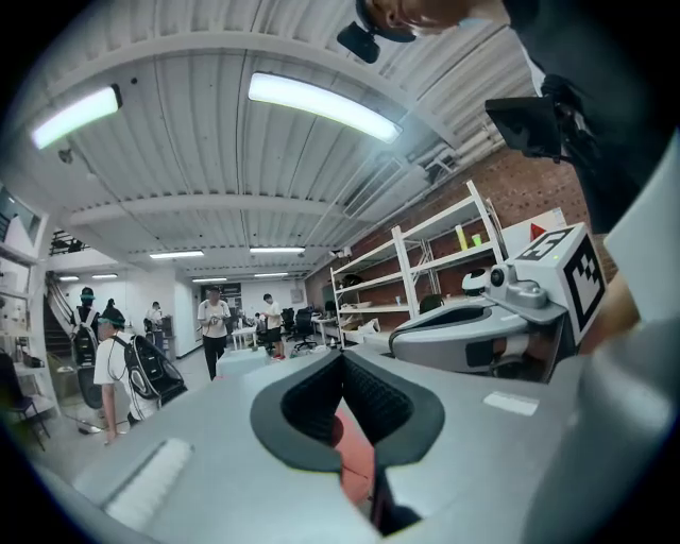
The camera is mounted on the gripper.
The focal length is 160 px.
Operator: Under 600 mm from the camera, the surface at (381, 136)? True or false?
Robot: false
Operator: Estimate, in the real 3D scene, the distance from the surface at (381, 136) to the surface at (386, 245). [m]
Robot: 1.306 m
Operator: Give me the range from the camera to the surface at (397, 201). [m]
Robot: 2.311 m
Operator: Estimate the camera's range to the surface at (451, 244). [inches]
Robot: 74.2 in
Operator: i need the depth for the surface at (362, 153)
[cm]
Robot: 173.7 cm
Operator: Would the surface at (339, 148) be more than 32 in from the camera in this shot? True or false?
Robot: true
